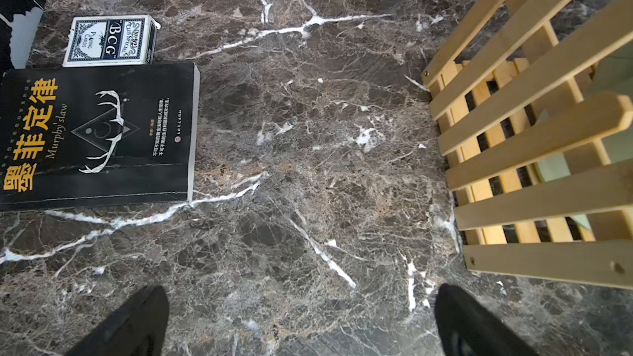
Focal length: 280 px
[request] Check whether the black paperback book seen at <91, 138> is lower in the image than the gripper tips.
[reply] No
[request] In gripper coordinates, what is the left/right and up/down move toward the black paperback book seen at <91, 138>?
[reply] 215 mm to the left, 43 mm down
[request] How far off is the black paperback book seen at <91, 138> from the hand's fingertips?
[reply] Approx. 294 mm
